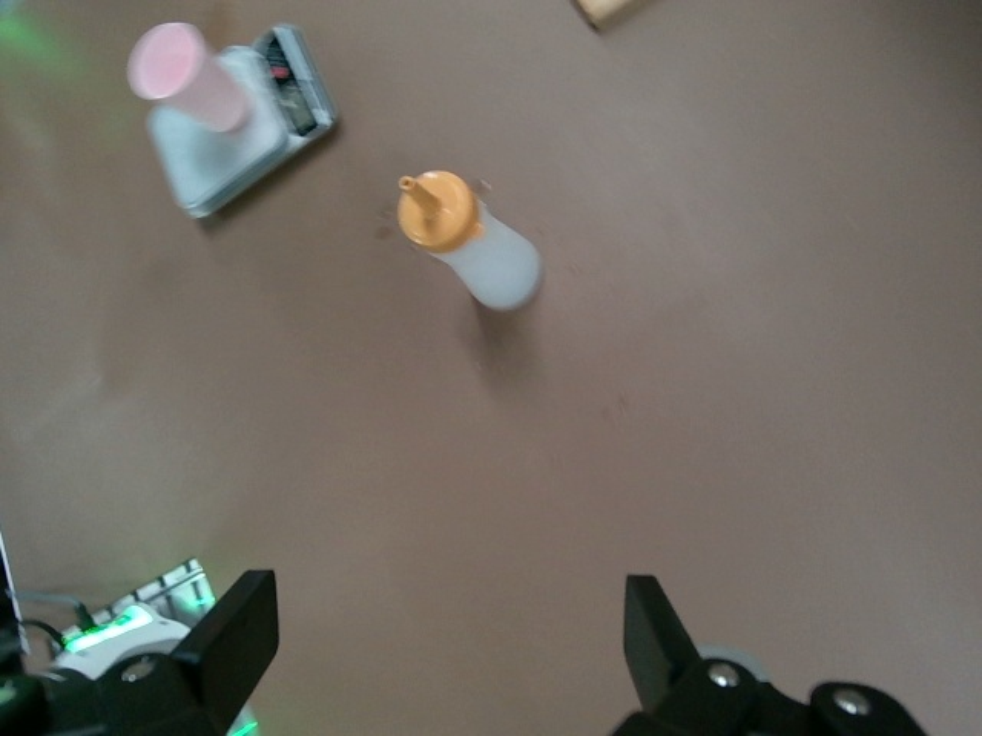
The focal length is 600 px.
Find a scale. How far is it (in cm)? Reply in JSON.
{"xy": [209, 167], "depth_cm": 63.3}
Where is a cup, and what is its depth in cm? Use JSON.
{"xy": [172, 69], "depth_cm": 55.5}
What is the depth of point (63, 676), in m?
0.510
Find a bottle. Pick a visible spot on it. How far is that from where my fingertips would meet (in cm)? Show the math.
Where the fingertips would meet: at (455, 586), depth ≈ 16.4 cm
Bottle: at (441, 215), depth ≈ 39.1 cm
Ahead = object depth − fingertip depth = 39.1 − 16.4 = 22.7 cm
Right of the fingertips ≈ -2.4 cm
Down from the fingertips ≈ -16.2 cm
Straight-line distance = √(ahead² + right² + down²) = √(22.7² + (-2.4)² + (-16.2)²) = 28.0 cm
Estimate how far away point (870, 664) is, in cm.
42.4
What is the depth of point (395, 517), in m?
0.555
